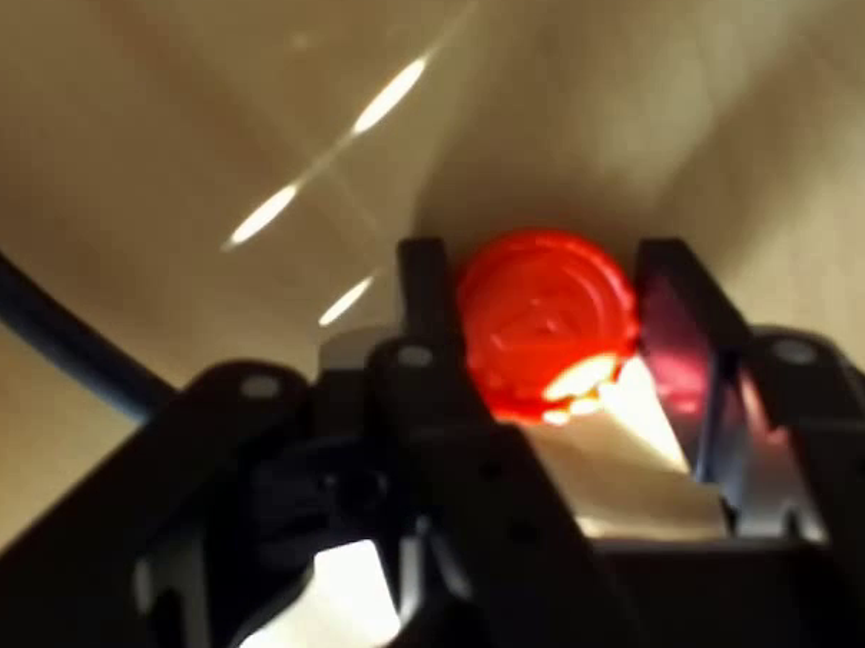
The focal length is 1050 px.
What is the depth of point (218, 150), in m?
0.164
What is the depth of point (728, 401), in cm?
13.2
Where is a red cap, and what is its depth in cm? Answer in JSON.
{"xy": [546, 292], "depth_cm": 16.0}
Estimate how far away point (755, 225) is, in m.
0.168
